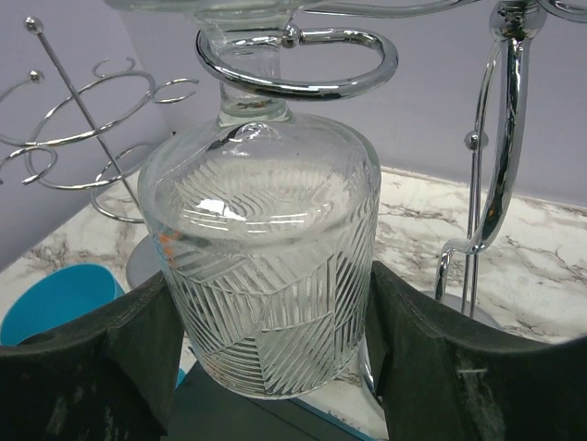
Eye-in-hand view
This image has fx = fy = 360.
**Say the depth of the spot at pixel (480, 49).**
Maybe 16.6 inches.

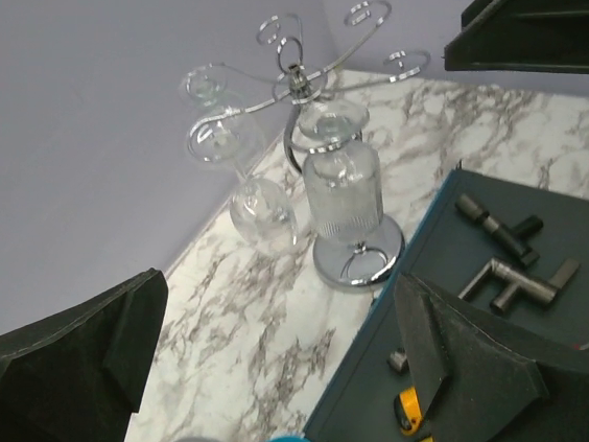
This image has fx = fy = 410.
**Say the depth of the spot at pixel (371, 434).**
Maybe 17.9 inches.

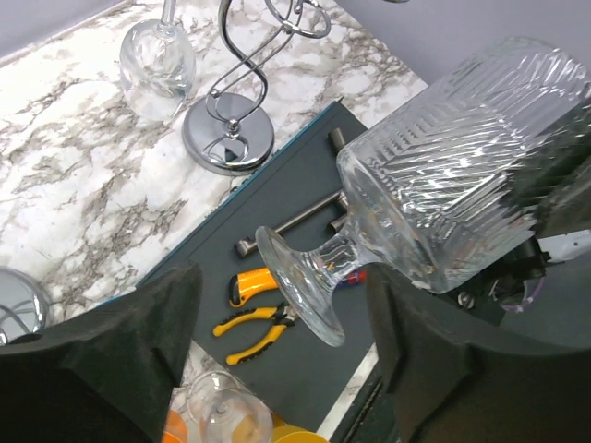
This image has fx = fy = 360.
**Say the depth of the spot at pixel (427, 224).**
Maybe 4.4 inches.

